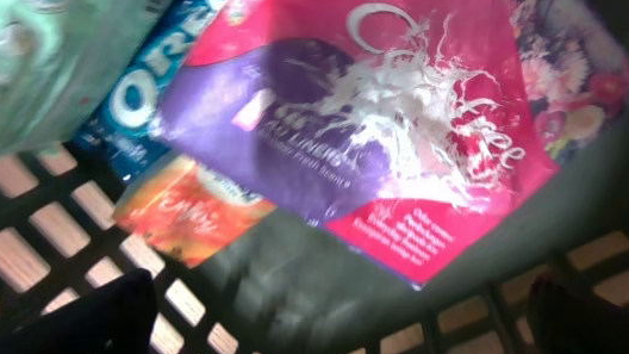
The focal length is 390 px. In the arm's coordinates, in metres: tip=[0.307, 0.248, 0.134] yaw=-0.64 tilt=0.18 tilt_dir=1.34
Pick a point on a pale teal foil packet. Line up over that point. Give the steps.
Pale teal foil packet: at (64, 0)
Where the gripper would land: (346, 210)
Offset right in the picture: about -0.088 m
Offset up in the picture: about 0.072 m
Picture right, in the arm's axes = (cos(yaw), sin(yaw)) = (cos(-0.64), sin(-0.64)) = (0.802, -0.597)
Picture up, in the arm's axes = (-sin(yaw), cos(yaw)) = (0.597, 0.802)
Move = offset right * picture right + offset up * picture up = -0.088 * (0.802, -0.597) + 0.072 * (0.597, 0.802) = (-0.028, 0.110) m
New position = tip + move = (0.307, 0.248) + (-0.028, 0.110) = (0.279, 0.358) m
Distance to move = sqrt((-0.028)^2 + 0.110^2) = 0.114 m
Lined up already (within 0.02 m)? 0.114 >= 0.02, so no
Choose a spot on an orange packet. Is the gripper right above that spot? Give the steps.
Orange packet: at (188, 210)
Where the gripper would land: (346, 210)
Offset right in the picture: about -0.077 m
Offset up in the picture: about -0.019 m
Picture right, in the arm's axes = (cos(yaw), sin(yaw)) = (cos(-0.64), sin(-0.64)) = (0.802, -0.597)
Picture up, in the arm's axes = (-sin(yaw), cos(yaw)) = (0.597, 0.802)
Move = offset right * picture right + offset up * picture up = -0.077 * (0.802, -0.597) + (-0.019) * (0.597, 0.802) = (-0.073, 0.031) m
New position = tip + move = (0.307, 0.248) + (-0.073, 0.031) = (0.234, 0.279) m
Distance to move = sqrt((-0.073)^2 + 0.031^2) = 0.079 m
Lined up (within 0.02 m)? 0.079 >= 0.02, so no
